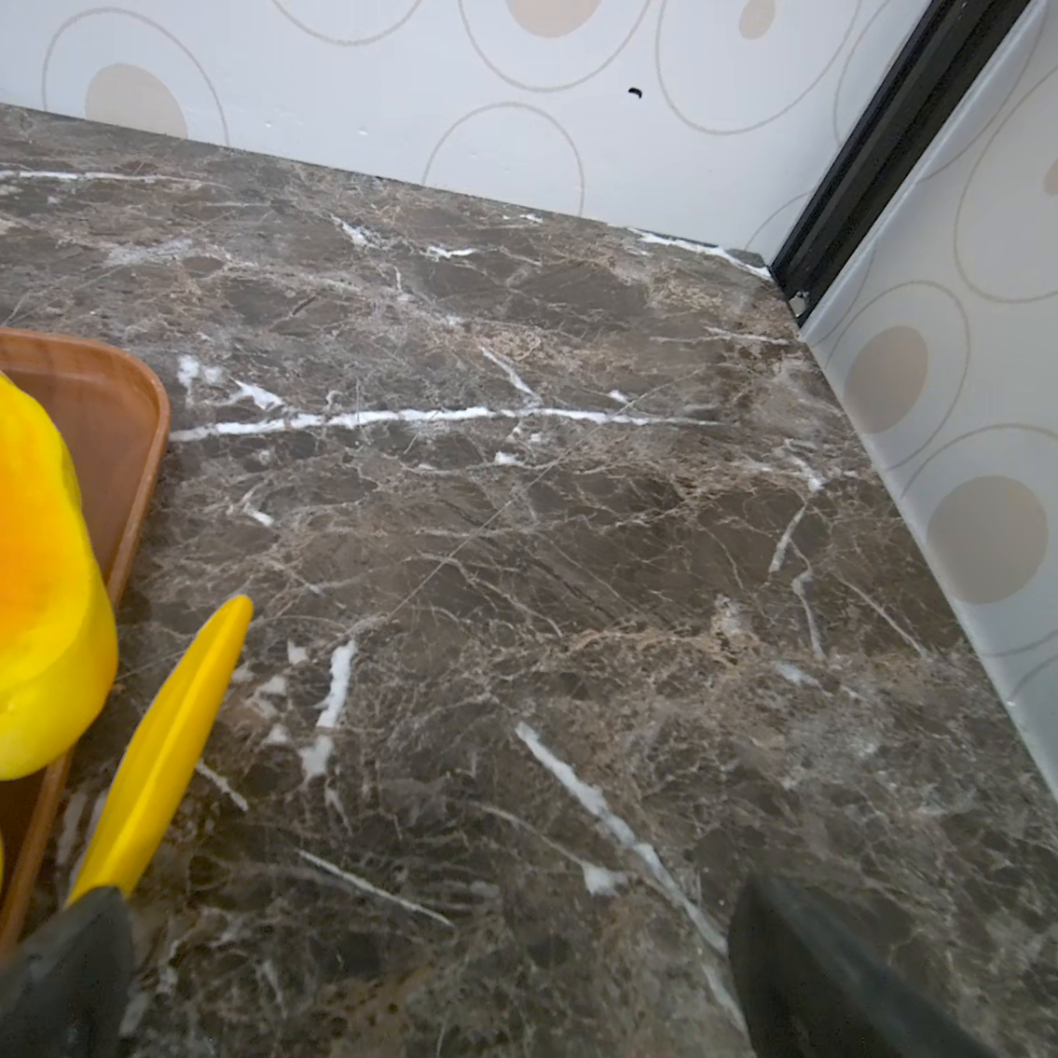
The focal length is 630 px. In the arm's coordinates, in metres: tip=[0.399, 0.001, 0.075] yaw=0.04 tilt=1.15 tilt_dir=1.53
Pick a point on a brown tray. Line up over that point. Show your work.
Brown tray: at (101, 393)
Spot straight below the gripper: (389, 975)
Error right in the image ≈ -0.114 m
Error up in the image ≈ 0.158 m
Image right, in the arm's axes = (cos(yaw), sin(yaw)) = (cos(0.04), sin(0.04)) = (0.999, 0.040)
Image up, in the arm's axes = (-sin(yaw), cos(yaw)) = (-0.040, 0.999)
Move = error right × image right + error up × image up = -0.114 × (0.999, 0.040) + 0.158 × (-0.040, 0.999) = (-0.120, 0.153) m
Target = tip + move = (0.399, 0.001) + (-0.120, 0.153) = (0.279, 0.154) m
Distance to move = √((-0.120)² + 0.153²) = 0.194 m
Lined up to begin with (within 0.02 m)? 0.194 ≥ 0.02, so no
